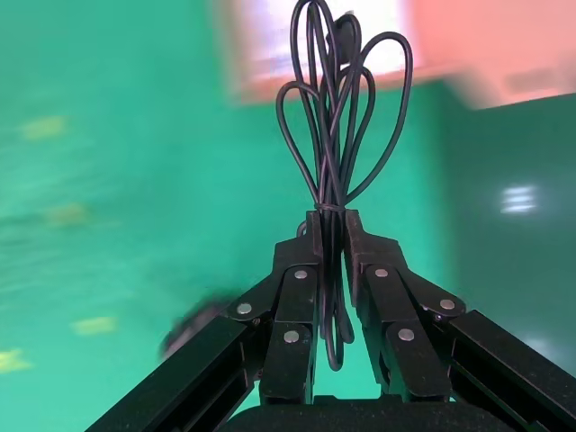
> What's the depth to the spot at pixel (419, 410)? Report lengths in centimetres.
6.4
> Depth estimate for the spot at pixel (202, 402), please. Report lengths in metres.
0.081
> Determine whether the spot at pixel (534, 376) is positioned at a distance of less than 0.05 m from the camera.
Nope
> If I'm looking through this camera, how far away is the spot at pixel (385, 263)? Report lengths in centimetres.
11.8
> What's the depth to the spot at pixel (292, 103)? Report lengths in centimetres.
31.3
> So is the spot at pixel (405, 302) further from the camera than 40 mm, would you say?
Yep
